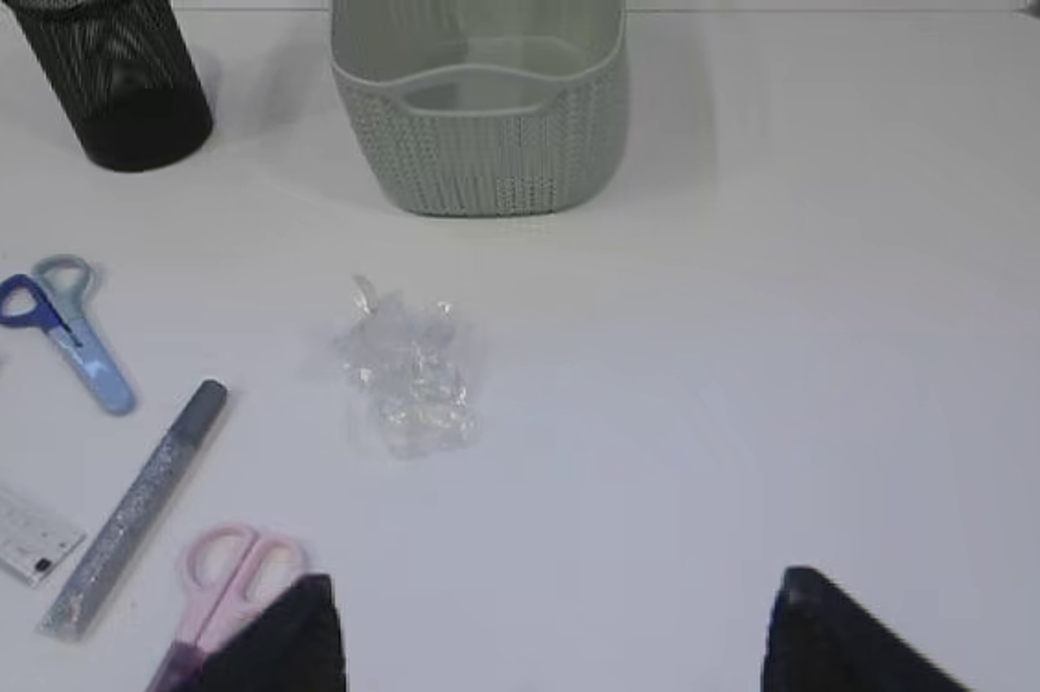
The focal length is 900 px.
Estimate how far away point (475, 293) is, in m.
0.479
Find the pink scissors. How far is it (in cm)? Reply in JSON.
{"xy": [221, 606], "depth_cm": 37.0}
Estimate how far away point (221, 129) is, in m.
0.572
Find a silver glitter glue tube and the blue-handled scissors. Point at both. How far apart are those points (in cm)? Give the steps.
Silver glitter glue tube: pixel (91, 584), depth ≈ 37.2 cm
Blue-handled scissors: pixel (54, 313), depth ≈ 46.9 cm
Difference across the image ≈ 13.9 cm
Depth difference = 46.9 − 37.2 = 9.7 cm
Total distance = √(difference across the image² + depth difference²) = √(13.9² + 9.7²) = 16.9 cm
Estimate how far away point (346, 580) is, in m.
0.380
